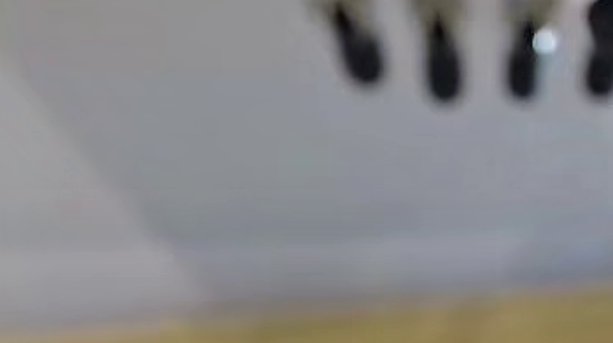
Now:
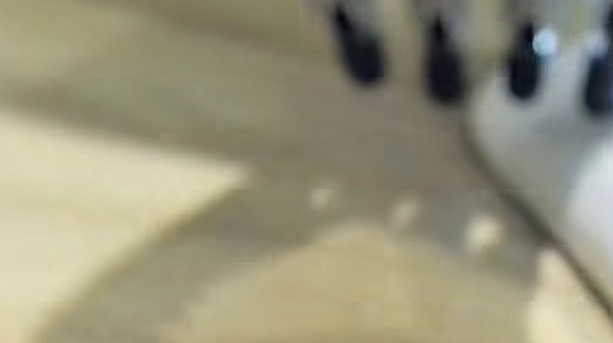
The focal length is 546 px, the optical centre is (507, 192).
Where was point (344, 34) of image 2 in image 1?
on the gripper
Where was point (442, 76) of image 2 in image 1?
on the gripper
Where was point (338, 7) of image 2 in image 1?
on the gripper
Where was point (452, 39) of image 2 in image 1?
on the gripper
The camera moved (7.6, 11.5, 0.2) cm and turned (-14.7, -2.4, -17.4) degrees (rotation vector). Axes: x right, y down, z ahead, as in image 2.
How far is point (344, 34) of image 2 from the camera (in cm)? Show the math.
Same point in image 1: it moves with the camera, so can't triangulate
Depth by eye ≈ 14.0 cm
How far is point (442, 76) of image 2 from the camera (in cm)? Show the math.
Same point in image 1: it moves with the camera, so can't triangulate
Depth by eye ≈ 17.2 cm
